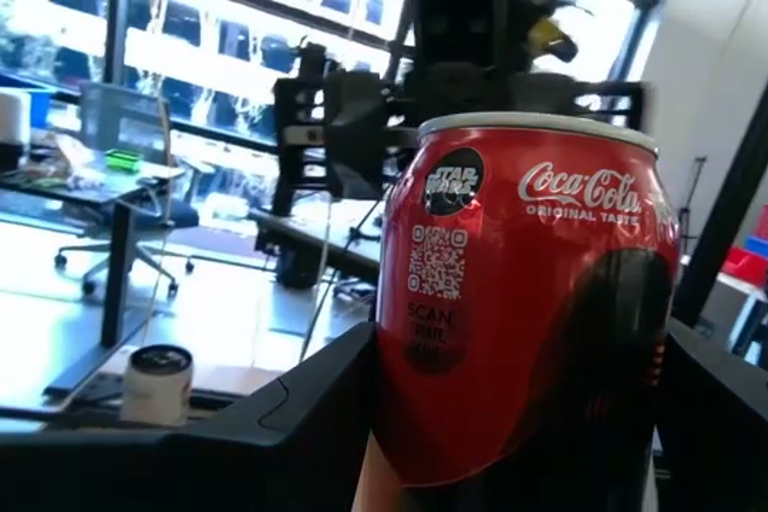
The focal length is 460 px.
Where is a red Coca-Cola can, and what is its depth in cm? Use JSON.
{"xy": [526, 285], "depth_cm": 8.0}
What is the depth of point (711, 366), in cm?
7.7
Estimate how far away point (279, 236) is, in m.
1.059
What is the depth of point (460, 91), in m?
0.236
